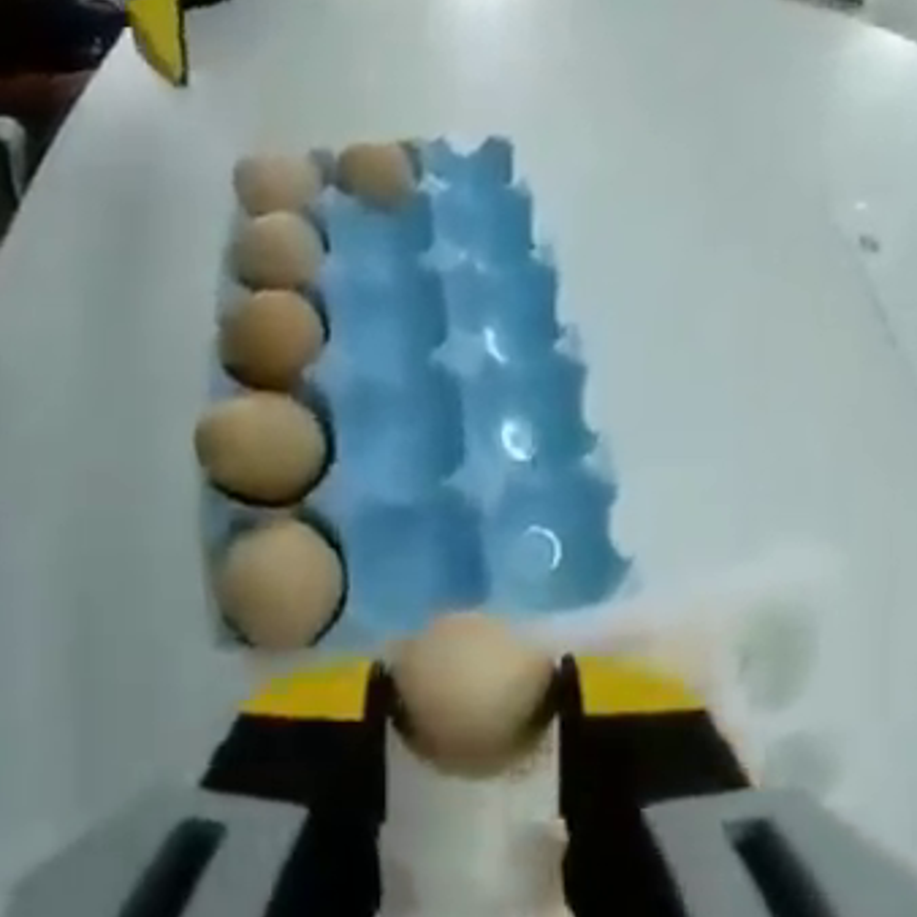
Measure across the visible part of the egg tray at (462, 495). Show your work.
Real size: about 9.8 cm
Edge pixels: (325, 418), (578, 355)
Apparent size = sqrt((578 - 325)^2 + (418 - 355)^2) = 261 px
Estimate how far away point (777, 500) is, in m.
0.225
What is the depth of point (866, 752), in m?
0.167
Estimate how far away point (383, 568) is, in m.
0.185
